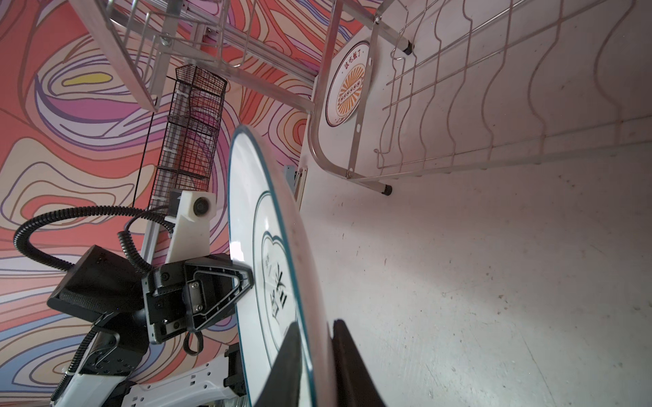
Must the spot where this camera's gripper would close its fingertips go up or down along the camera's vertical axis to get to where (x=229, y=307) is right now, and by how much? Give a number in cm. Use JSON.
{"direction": "down", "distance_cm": 4.3}

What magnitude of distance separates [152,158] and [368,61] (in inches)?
24.08

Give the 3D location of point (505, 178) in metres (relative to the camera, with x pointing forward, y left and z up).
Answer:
(0.225, -0.191, 0.023)

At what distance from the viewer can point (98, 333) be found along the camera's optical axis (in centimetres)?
27.2

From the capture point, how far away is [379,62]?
1.510 ft

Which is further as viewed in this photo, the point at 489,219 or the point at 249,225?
the point at 489,219

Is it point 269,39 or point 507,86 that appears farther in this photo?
point 269,39

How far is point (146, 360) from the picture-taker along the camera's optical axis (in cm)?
64.6

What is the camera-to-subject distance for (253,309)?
182mm

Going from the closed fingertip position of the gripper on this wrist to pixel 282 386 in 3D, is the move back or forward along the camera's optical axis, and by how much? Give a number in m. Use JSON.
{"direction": "back", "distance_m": 0.032}

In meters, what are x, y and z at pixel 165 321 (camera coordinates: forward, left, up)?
(0.223, 0.144, -0.109)

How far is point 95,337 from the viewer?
0.910 feet

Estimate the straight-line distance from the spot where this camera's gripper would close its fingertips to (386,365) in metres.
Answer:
0.281

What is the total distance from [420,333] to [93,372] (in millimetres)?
404

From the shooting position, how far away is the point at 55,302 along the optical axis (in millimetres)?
229

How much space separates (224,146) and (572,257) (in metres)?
0.758

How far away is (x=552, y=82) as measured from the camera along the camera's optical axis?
0.207 meters

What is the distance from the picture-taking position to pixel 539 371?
0.593 ft

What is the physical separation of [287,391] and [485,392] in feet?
0.817

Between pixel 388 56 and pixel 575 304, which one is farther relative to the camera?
pixel 388 56

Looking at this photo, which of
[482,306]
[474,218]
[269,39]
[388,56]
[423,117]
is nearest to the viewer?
[482,306]

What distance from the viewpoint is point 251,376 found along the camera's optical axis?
0.578 feet

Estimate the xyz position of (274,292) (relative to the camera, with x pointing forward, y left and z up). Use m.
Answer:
(0.143, 0.024, -0.053)

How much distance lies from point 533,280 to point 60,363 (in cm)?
95.7

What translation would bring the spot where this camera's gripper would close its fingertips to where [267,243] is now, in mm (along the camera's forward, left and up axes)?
(50, 28, 26)

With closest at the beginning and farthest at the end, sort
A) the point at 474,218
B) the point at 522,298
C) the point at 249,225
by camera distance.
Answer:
the point at 249,225
the point at 522,298
the point at 474,218

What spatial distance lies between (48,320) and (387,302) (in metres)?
0.802
